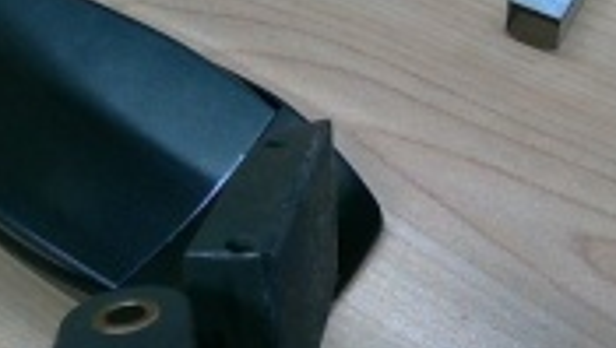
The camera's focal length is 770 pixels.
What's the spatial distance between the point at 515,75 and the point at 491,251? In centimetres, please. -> 4 centimetres.
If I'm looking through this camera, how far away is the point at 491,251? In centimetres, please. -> 14 centimetres.
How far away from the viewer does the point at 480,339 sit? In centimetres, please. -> 13 centimetres.
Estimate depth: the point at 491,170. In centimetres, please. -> 15 centimetres.
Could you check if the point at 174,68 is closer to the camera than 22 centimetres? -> Yes.
